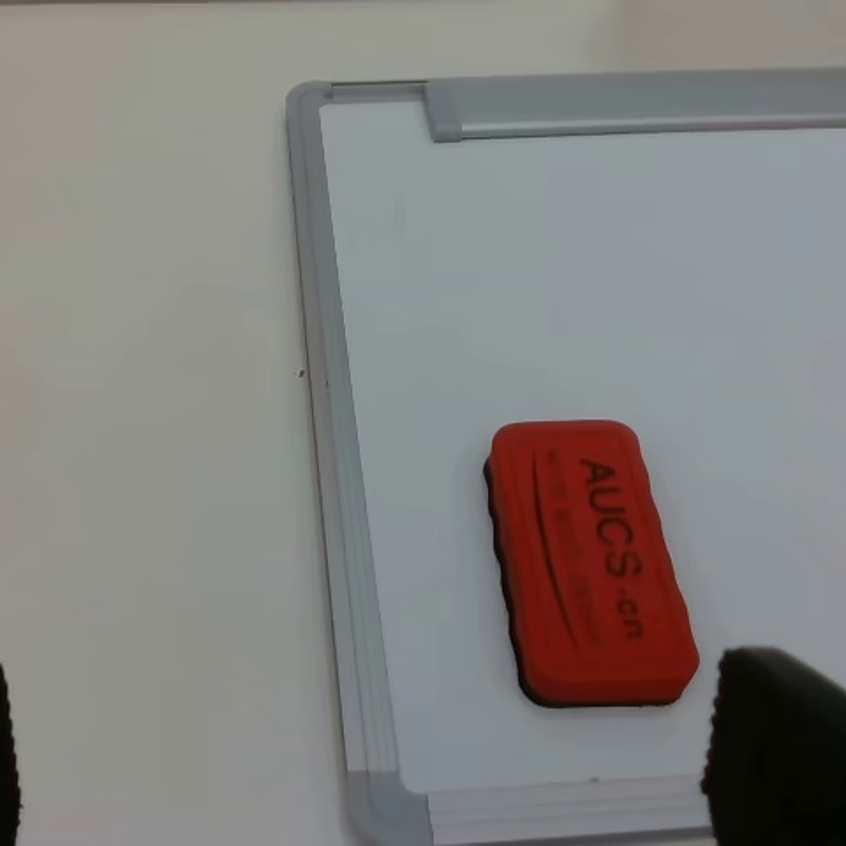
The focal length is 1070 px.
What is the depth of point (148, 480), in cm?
41.2
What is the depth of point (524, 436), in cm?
40.2
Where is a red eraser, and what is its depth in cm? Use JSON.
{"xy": [600, 633], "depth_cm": 35.1}
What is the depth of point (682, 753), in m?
0.350
